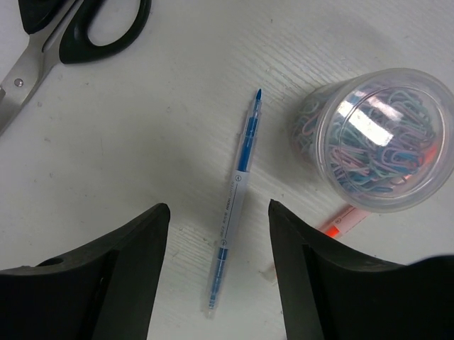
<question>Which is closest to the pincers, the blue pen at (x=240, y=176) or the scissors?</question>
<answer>The blue pen.</answer>
